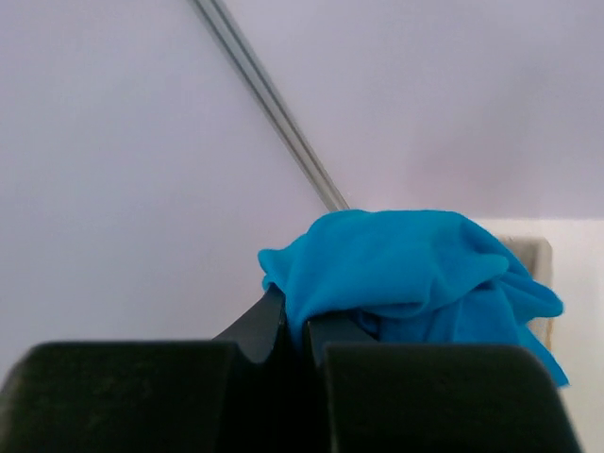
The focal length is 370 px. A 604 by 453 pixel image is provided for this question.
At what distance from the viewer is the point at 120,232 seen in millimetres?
454

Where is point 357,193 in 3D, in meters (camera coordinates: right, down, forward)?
(0.117, -0.079, 0.806)

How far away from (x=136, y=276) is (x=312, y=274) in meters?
0.43

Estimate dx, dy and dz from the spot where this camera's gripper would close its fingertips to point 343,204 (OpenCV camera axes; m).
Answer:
(0.093, -0.077, 0.682)

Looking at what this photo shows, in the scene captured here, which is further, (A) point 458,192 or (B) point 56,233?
(A) point 458,192

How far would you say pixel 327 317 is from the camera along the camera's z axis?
9.4 centimetres

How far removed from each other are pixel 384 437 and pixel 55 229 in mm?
461

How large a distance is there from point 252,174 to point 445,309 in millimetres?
542

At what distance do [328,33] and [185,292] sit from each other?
0.42m

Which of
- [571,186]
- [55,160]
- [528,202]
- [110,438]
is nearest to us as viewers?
[110,438]

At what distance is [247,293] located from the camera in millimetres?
630

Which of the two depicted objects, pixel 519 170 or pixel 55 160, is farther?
pixel 519 170

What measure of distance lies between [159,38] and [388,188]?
481mm

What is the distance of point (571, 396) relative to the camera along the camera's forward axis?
0.48m

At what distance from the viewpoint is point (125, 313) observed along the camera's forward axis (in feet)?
1.51

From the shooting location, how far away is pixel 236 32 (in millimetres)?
562

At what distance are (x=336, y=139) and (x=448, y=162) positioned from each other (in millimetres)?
204

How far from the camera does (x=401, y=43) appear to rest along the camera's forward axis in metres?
0.49

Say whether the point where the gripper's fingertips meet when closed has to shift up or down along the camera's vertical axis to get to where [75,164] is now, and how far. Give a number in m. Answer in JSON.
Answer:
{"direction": "up", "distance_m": 0.093}

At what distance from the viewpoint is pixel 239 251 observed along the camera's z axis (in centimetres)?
61.1

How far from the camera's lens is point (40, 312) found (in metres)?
0.39

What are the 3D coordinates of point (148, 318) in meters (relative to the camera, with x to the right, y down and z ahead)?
(-0.206, 0.118, 0.487)

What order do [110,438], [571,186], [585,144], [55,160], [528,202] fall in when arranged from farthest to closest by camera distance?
[528,202] → [571,186] → [585,144] → [55,160] → [110,438]

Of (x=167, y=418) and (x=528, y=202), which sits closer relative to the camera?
(x=167, y=418)

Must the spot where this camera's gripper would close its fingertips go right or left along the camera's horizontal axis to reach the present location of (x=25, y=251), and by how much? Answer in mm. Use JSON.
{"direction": "left", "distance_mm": 286}

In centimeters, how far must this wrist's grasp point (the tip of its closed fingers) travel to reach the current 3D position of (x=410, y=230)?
5.1

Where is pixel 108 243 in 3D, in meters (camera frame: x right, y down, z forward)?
(-0.237, 0.017, 0.443)
